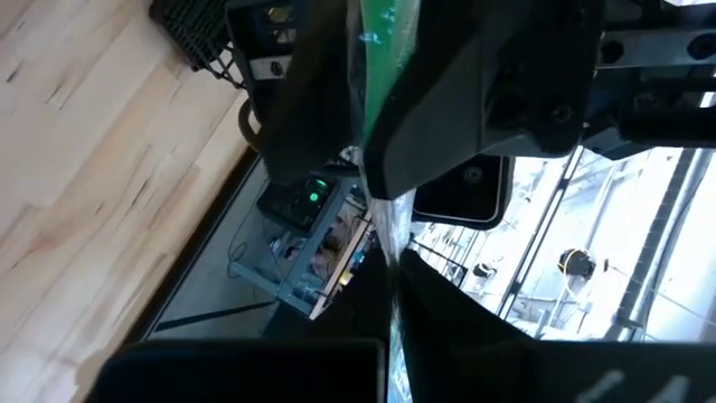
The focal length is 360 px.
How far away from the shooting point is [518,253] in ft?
13.706

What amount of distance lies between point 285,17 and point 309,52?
0.273ft

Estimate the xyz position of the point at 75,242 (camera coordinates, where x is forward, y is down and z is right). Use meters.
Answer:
(0.326, 0.036, -0.255)

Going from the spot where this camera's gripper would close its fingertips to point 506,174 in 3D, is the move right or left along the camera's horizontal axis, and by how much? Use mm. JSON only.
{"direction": "right", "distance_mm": 58}

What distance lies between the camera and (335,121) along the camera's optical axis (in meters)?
0.088

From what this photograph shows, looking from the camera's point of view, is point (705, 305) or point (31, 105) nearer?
point (31, 105)

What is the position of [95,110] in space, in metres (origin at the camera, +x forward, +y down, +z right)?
(0.279, -0.072, -0.202)

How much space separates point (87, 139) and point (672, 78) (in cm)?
35.8

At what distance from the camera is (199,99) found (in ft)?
1.255

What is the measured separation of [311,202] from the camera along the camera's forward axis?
3.072 meters

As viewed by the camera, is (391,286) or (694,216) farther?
(694,216)

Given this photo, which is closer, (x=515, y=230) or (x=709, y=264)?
(x=709, y=264)

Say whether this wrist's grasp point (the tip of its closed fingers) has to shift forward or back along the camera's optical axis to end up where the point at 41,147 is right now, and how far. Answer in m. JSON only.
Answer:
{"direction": "forward", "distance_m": 0.146}

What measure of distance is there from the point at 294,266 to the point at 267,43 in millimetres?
3067

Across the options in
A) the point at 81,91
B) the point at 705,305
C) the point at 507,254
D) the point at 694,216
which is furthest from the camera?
the point at 507,254

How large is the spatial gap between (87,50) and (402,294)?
0.288 metres

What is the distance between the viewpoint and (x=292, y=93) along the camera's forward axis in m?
0.078

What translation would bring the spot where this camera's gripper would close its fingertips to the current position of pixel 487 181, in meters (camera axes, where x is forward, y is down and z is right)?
(0.059, -0.028, 0.050)

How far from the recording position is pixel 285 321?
512.4 centimetres

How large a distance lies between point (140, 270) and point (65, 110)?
0.239m

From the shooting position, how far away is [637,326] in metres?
2.981

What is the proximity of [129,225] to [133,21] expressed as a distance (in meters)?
0.206

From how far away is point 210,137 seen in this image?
43.5 cm

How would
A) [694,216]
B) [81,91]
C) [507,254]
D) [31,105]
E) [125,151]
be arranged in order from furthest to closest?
[507,254] → [694,216] → [125,151] → [81,91] → [31,105]

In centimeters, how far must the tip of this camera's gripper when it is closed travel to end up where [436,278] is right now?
2.7

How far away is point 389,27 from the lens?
7.7 centimetres

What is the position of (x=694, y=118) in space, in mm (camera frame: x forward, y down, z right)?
(111, -26, 104)
